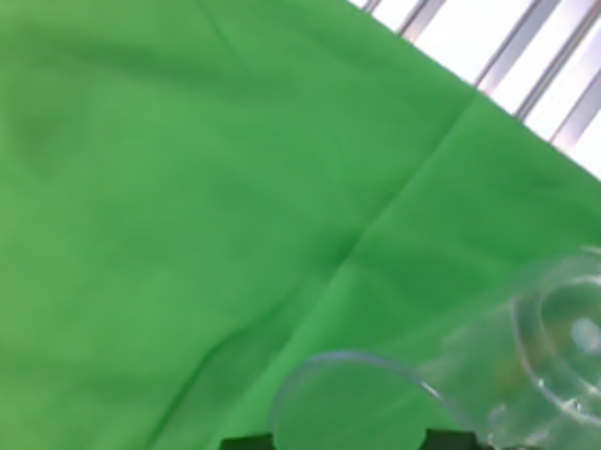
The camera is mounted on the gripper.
Q: I want to know how far the point at (487, 183) is from the camera. Tell me briefly.
A: Looks like 15.1in.
Q: what is distance between the point at (495, 349) and the point at (540, 327)
Tell me briefly.
A: roughly 0.8in
Q: What's the distance from my viewpoint to the point at (495, 349)? Tell me briefly.
A: 14.4in or so.
Q: Roughly how far is the point at (385, 71) from the point at (487, 183) in the actual scene? Tell me briefly.
A: They're about 2.5in apart.
Q: What's the camera depth reading for the point at (417, 7)? Tell me briefly.
A: Around 15.8in.
Q: Find the depth of the point at (228, 189). Tell me briefly.
A: I'd say 15.5in.
Q: Estimate the camera's range to the point at (540, 327). Tell me briefly.
A: The point at (540, 327) sits about 14.4in away.
Q: At what distance from the camera does the point at (338, 15) appear? Tell me briefly.
A: Around 15.7in.
